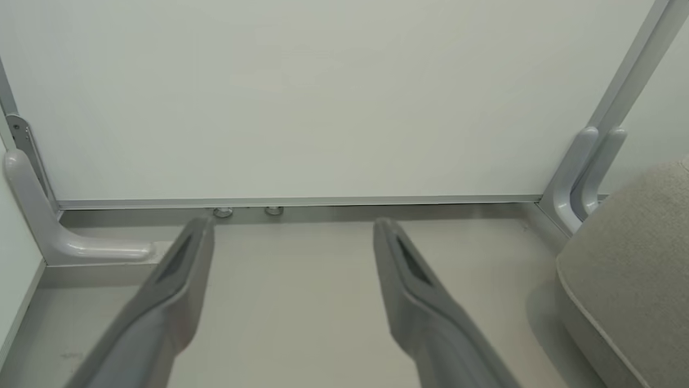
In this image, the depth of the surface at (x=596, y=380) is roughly 621 mm.
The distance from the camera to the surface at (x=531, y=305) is 721 mm.
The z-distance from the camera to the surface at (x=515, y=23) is 622 mm.
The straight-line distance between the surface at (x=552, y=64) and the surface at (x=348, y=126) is 332 mm.
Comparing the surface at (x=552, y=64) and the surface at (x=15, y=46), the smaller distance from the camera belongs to the surface at (x=15, y=46).
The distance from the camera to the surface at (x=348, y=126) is 652 mm.
